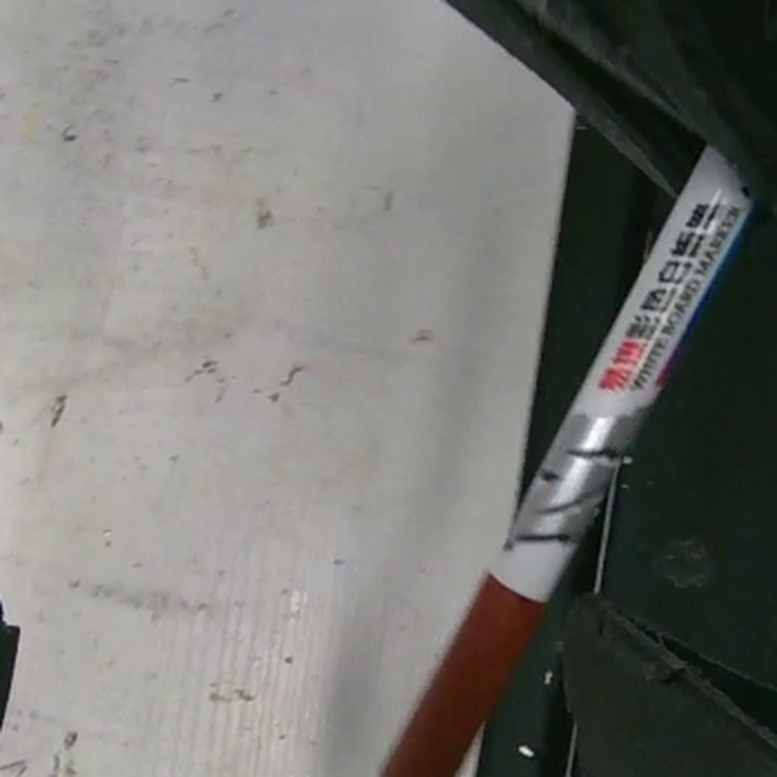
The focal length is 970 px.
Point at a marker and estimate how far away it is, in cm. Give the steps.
Position in the image: (564, 499)
Edges: (539, 470), (602, 503)
Size in the image = √((602 − 539)² + (503 − 470)²) = 71 px
True size ≈ 1.1 cm
Distance = focal length × true size ÷ size in the image = 970 × 1.1 ÷ 71 = 15.0 cm
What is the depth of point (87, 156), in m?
0.345
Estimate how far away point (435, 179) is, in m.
0.322
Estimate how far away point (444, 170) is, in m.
0.322
